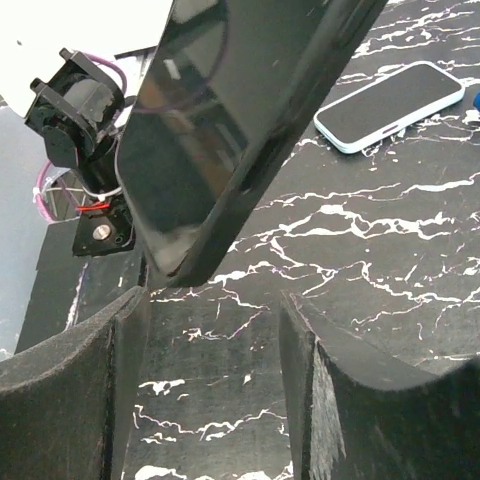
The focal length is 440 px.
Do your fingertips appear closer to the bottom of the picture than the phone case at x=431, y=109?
Yes.

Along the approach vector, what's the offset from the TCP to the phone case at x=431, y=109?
Around 12.3 inches forward.

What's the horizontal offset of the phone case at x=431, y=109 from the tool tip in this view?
Just about 8.6 inches right.

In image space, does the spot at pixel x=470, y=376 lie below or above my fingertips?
The spot at pixel x=470, y=376 appears below the fingertips in the photo.

